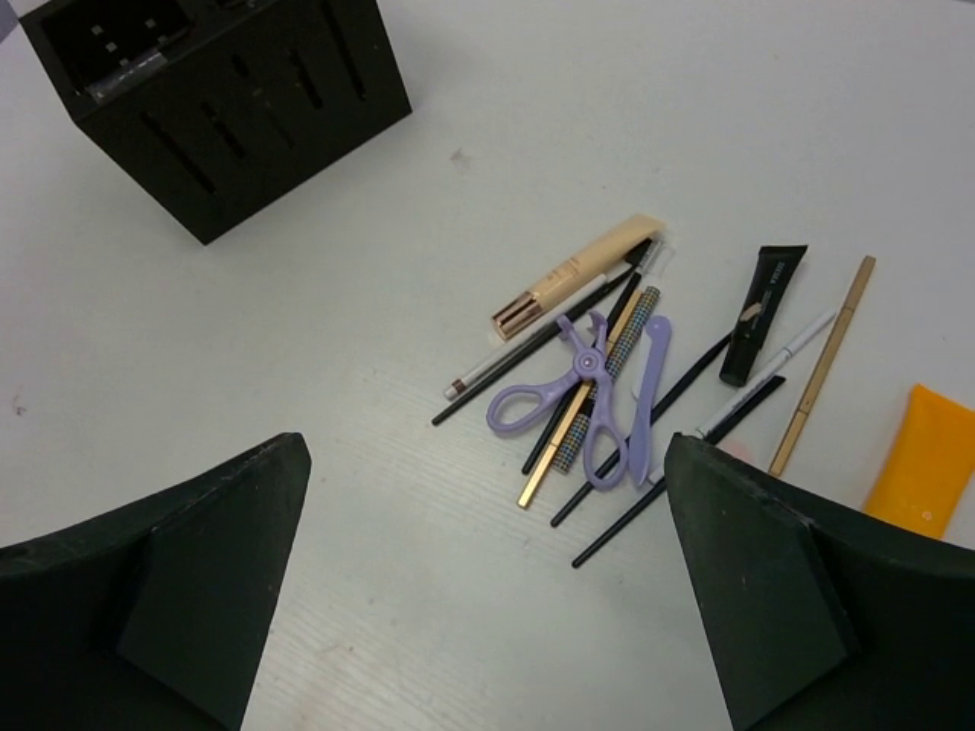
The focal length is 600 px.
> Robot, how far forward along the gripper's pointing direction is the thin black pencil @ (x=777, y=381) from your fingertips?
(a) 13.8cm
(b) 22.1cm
(a) 13.8cm
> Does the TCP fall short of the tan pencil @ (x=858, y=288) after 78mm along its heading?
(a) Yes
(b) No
(a) Yes
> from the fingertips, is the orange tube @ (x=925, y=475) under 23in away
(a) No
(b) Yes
(b) Yes
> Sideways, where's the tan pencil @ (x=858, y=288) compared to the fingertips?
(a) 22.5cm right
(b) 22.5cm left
(a) 22.5cm right
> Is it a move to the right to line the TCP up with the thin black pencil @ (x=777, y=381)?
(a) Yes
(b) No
(a) Yes
